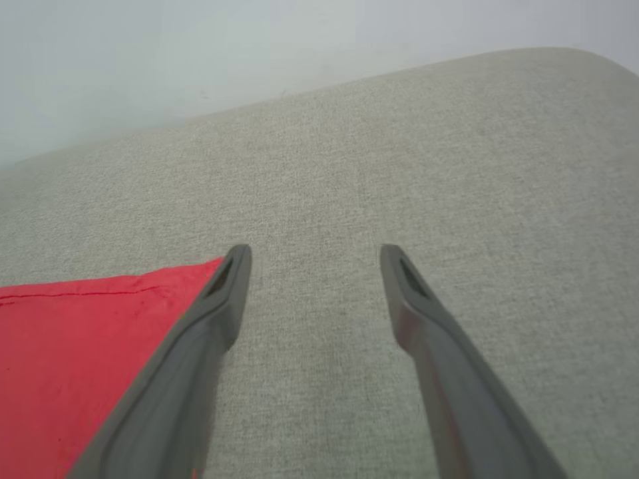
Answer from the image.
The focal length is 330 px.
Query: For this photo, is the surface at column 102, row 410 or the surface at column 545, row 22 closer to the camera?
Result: the surface at column 102, row 410
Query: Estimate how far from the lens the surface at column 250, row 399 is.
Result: 15.2 centimeters
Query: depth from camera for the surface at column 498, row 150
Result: 22.4 centimeters
